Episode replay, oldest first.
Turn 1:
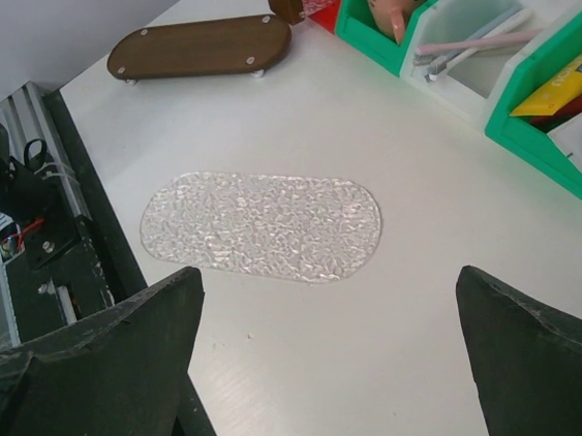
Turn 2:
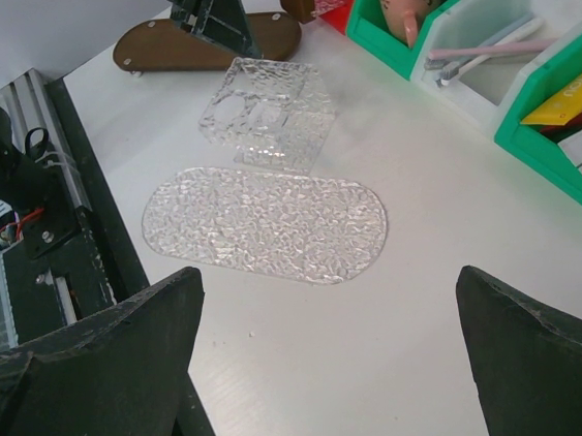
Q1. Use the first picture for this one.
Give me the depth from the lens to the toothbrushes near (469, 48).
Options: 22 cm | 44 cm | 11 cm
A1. 44 cm

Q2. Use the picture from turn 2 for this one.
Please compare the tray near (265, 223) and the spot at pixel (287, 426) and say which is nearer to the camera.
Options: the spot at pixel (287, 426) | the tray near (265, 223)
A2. the spot at pixel (287, 426)

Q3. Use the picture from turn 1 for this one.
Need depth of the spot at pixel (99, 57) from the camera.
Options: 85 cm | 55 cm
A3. 85 cm

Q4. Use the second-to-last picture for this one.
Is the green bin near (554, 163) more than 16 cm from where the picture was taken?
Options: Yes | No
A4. Yes

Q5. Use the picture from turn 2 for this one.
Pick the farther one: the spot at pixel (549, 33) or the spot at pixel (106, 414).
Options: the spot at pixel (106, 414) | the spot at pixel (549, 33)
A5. the spot at pixel (549, 33)

